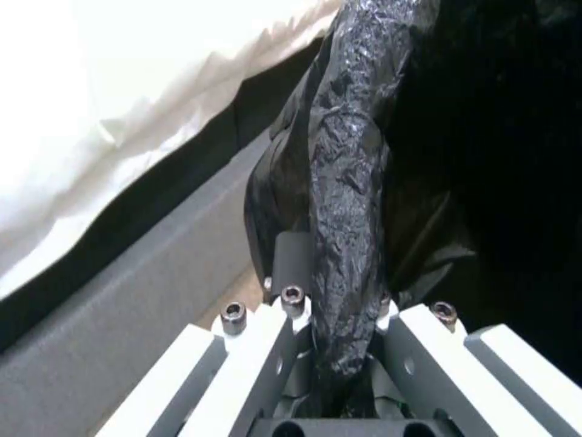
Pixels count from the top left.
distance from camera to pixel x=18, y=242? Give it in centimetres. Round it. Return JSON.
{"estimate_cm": 24}
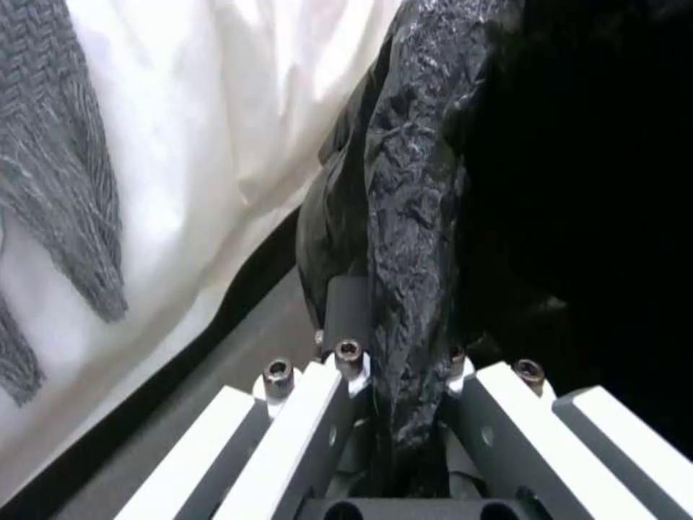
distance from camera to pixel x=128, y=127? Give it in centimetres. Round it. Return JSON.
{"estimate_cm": 22}
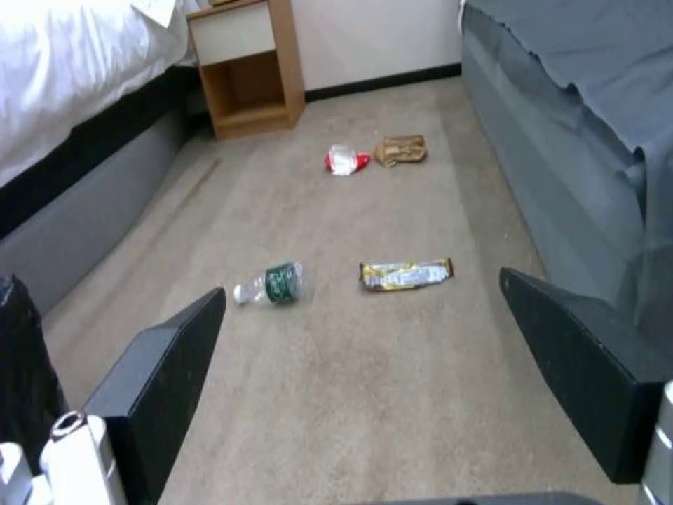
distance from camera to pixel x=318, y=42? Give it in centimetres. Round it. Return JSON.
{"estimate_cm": 177}
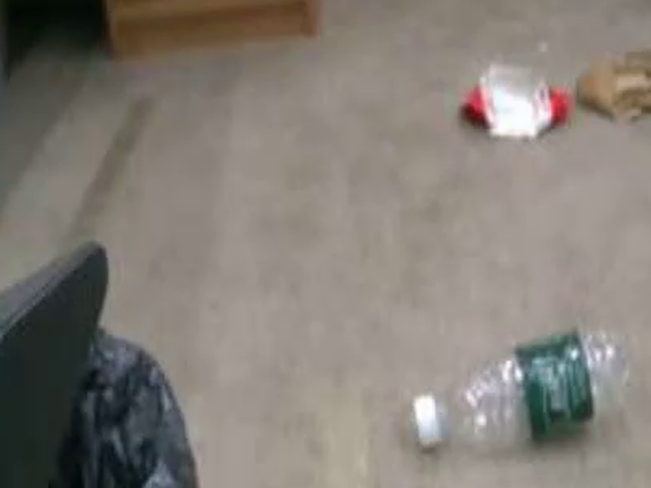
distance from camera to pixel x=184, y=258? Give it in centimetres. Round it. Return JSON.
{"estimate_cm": 96}
